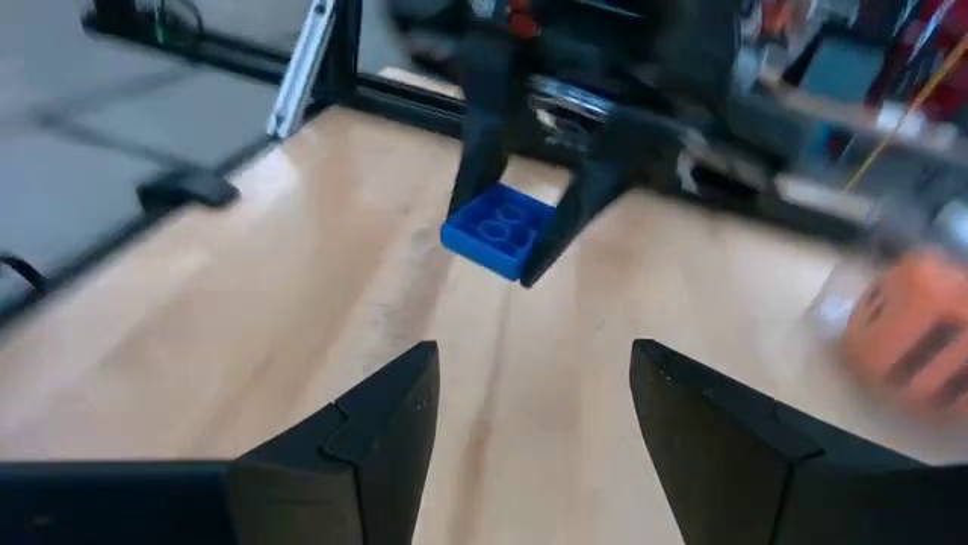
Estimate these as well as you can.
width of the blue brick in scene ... 32 millimetres.
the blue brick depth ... 191 millimetres.
